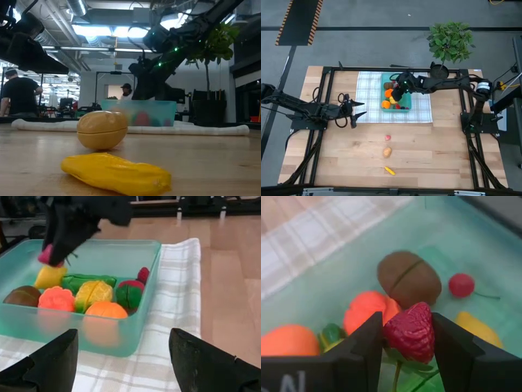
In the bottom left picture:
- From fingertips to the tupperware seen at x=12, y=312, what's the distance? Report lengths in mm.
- 197 millimetres.
